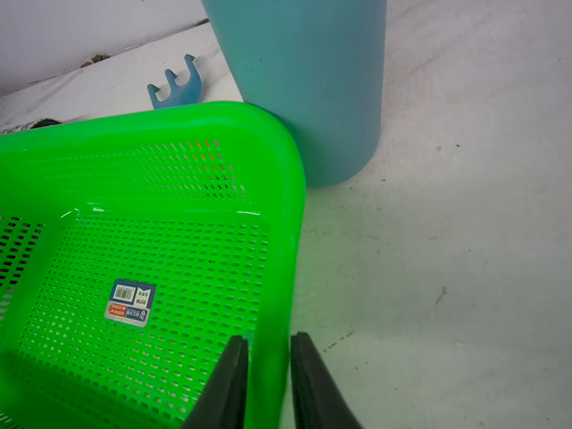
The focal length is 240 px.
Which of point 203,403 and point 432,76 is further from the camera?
point 432,76

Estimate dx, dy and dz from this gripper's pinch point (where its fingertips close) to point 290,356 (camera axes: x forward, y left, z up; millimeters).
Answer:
(2, -9, -4)

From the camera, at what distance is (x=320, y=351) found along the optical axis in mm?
176

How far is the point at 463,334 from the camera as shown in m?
0.160

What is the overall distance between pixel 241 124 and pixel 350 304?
0.458 feet

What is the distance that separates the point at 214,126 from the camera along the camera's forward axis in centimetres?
15.1

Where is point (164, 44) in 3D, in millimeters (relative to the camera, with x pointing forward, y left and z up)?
(368, 196, 256)

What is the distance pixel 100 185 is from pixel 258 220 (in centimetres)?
16.9

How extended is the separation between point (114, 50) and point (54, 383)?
0.482m

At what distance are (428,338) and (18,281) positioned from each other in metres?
0.424

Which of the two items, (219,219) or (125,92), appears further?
(125,92)

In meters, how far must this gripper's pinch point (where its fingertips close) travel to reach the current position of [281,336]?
0.007

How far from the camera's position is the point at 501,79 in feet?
0.680

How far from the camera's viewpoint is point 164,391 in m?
0.193

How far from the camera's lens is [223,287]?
0.208 m

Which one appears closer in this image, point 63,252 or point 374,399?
point 374,399

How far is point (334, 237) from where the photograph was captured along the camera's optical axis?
20.0 centimetres

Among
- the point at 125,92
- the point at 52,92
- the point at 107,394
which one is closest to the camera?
the point at 107,394

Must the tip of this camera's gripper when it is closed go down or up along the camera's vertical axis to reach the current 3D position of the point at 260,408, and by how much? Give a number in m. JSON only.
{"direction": "down", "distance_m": 0.019}

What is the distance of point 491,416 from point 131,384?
25.8cm

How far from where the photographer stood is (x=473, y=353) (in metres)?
0.156

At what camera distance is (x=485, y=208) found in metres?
0.180

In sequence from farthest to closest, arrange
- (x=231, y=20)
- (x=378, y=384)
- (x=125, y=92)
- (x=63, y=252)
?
(x=125, y=92), (x=63, y=252), (x=378, y=384), (x=231, y=20)

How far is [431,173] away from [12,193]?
0.425m

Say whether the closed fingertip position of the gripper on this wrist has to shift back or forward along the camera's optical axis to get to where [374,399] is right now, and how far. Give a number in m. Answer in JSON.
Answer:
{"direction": "forward", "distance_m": 0.064}

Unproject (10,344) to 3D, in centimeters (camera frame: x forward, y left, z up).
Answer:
(24.4, 30.7, -13.5)

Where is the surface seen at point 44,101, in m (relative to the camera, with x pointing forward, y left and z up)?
(0.432, 0.479, 0.209)
